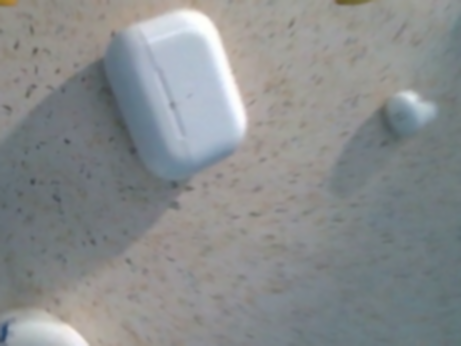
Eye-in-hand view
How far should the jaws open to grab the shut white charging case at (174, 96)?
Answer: 4 cm
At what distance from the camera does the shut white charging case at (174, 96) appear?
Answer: 16 cm
